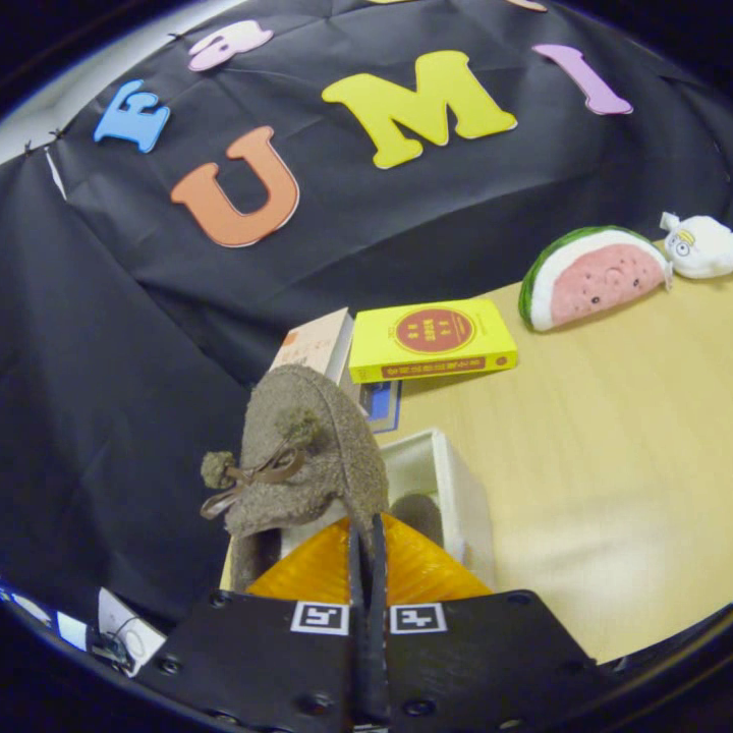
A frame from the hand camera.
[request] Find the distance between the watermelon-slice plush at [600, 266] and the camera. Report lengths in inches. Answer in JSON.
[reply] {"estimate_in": 15.9}
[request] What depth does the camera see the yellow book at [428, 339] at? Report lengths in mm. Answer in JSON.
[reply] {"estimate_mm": 517}
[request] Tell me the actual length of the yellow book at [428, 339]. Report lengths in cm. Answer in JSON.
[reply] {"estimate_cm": 26.1}
